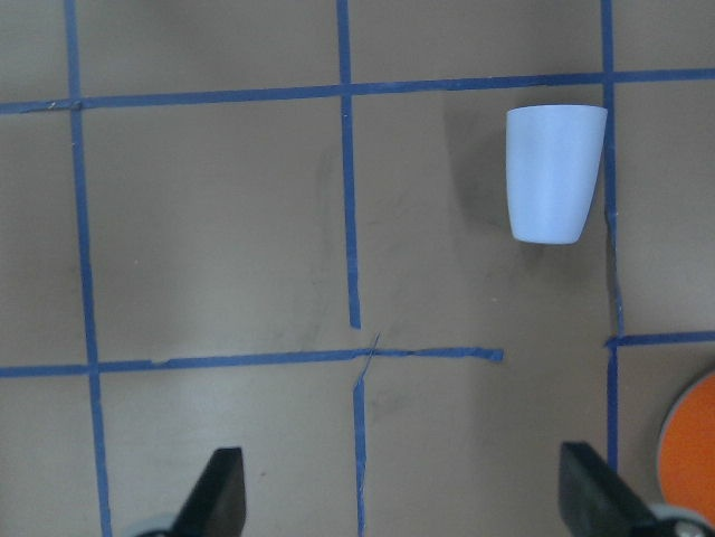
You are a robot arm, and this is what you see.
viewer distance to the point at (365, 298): 476 millimetres
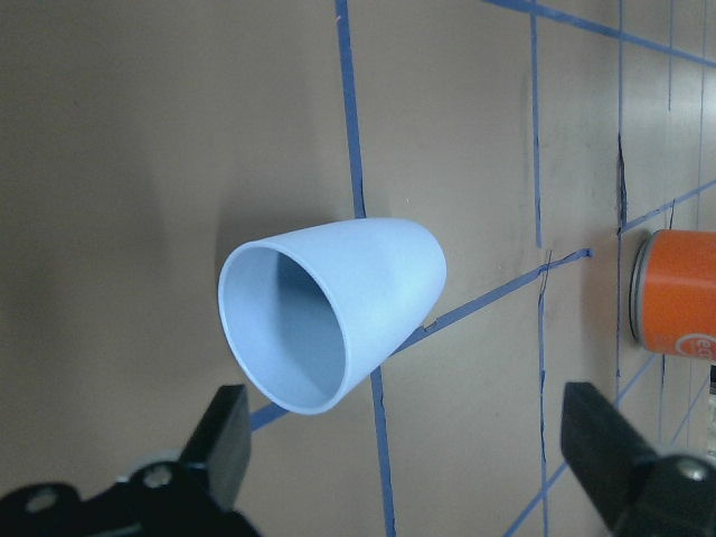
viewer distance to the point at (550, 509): 579 millimetres
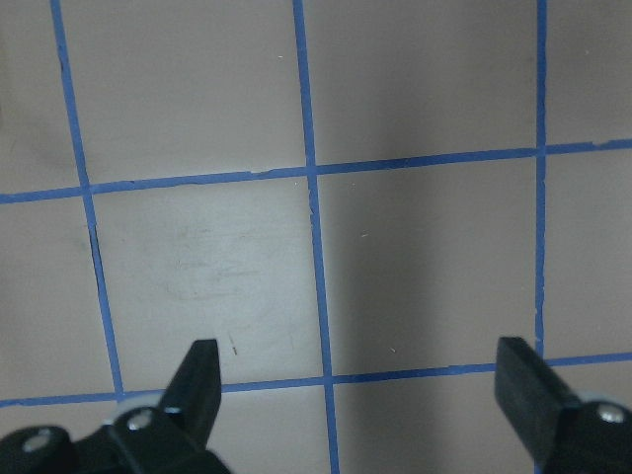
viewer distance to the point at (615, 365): 522 millimetres
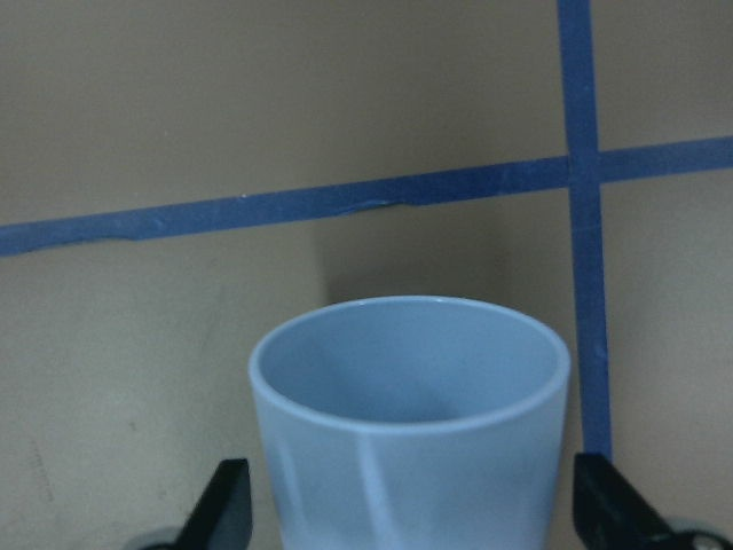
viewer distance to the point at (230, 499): 125 millimetres
